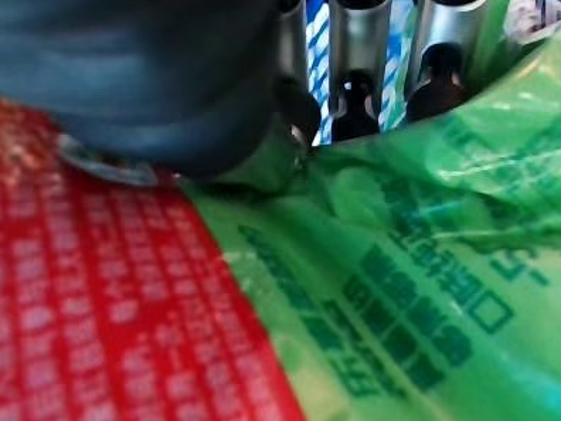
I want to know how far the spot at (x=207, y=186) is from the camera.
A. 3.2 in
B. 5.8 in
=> A
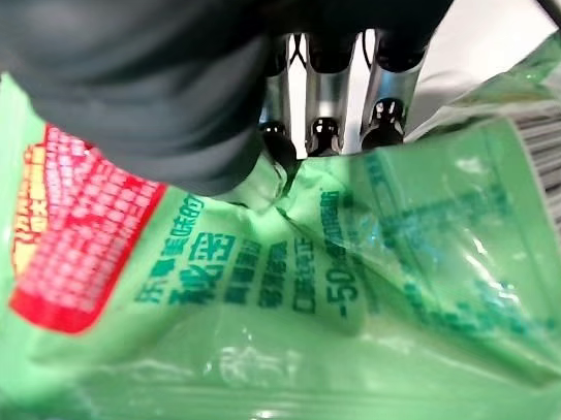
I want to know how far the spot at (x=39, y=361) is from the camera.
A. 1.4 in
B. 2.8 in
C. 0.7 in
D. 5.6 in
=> B
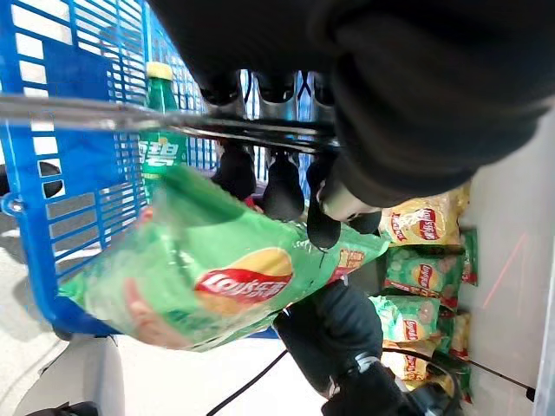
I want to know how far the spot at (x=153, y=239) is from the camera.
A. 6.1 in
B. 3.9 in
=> B
